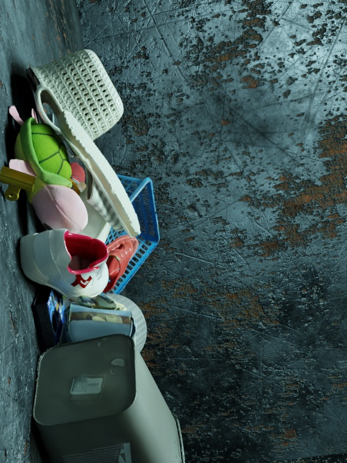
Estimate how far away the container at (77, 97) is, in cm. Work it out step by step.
Edge pixels: (51, 60), (113, 127)
Real size across the view ≈ 17.3 cm
Apparent size = √((113 − 51)² + (127 − 60)²) = 91 px
Focal length ≈ 590 px
Distance = focal length × real size / apparent size = 590 × 17.3 / 91 = 112.2 cm
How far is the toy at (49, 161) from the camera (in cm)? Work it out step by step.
Edge pixels: (10, 106), (81, 231)
Real size across the view ≈ 23.6 cm
Apparent size = √((81 − 10)² + (231 − 106)²) = 144 px
Distance = focal length × real size / apparent size = 590 × 23.6 / 144 = 96.7 cm
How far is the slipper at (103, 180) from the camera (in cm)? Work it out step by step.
Edge pixels: (62, 111), (139, 232)
Real size across the view ≈ 25.1 cm
Apparent size = √((139 − 62)² + (232 − 111)²) = 143 px
Distance = focal length × real size / apparent size = 590 × 25.1 / 143 = 103.6 cm
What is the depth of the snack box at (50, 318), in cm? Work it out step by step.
Edge pixels: (48, 287), (42, 351)
Real size across the view ≈ 10.8 cm
Apparent size = √((48 − 42)² + (351 − 287)²) = 64 px
Distance = focal length × real size / apparent size = 590 × 10.8 / 64 = 99.6 cm
